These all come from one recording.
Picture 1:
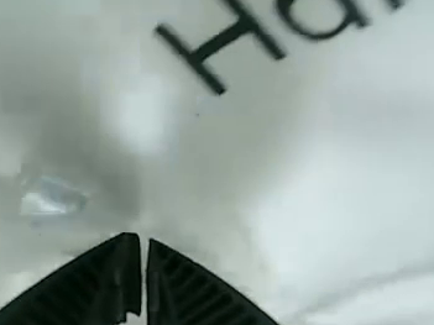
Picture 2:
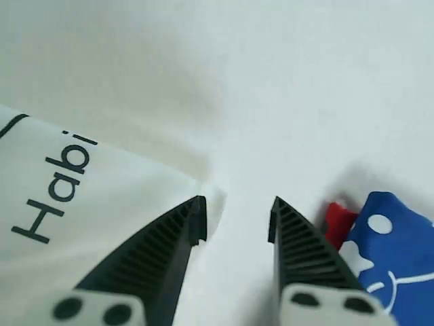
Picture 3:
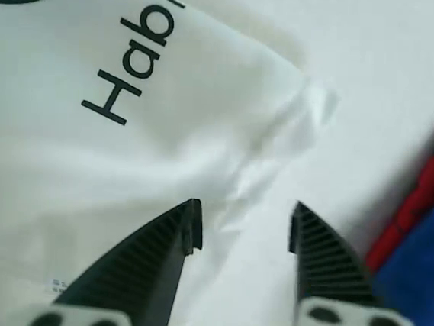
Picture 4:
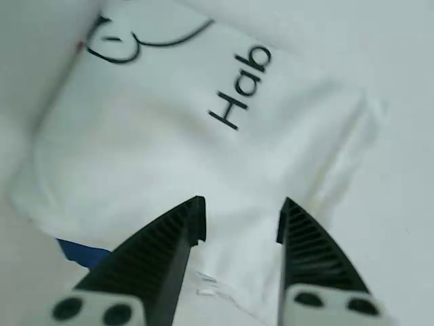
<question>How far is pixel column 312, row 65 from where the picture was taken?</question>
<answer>~227 mm</answer>
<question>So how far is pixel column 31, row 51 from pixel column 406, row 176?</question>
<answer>~299 mm</answer>
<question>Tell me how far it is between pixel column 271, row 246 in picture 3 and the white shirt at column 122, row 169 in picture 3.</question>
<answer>~87 mm</answer>
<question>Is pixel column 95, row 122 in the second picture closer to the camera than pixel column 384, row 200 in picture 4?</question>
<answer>yes</answer>
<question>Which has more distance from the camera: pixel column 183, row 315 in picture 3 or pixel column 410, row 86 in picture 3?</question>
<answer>pixel column 183, row 315 in picture 3</answer>
